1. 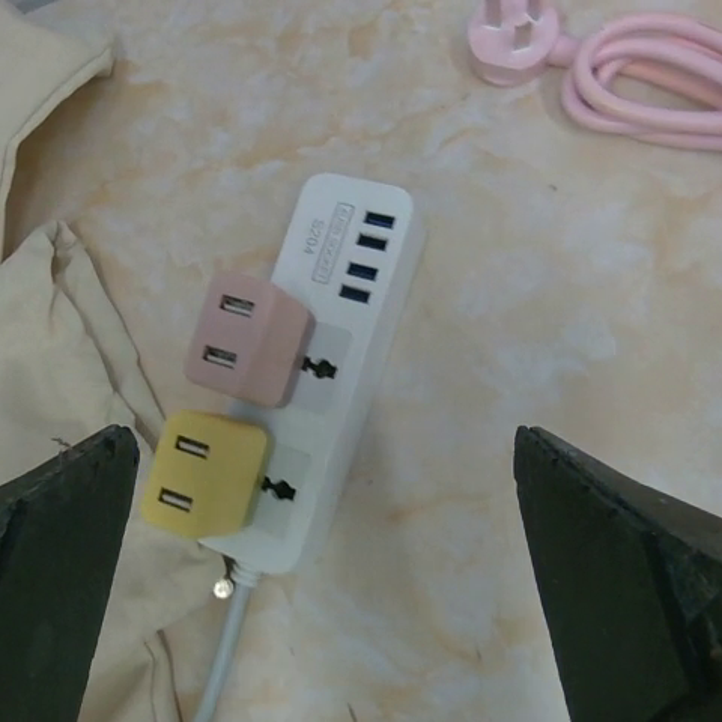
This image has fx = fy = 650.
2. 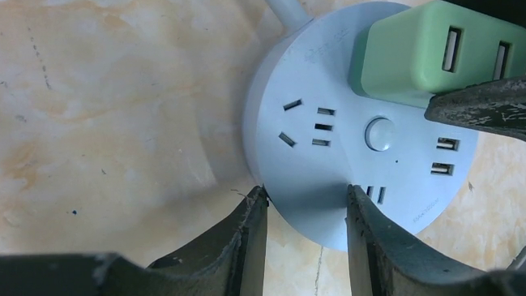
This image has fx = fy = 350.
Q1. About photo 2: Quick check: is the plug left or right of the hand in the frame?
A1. Right.

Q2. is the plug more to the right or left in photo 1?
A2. Left.

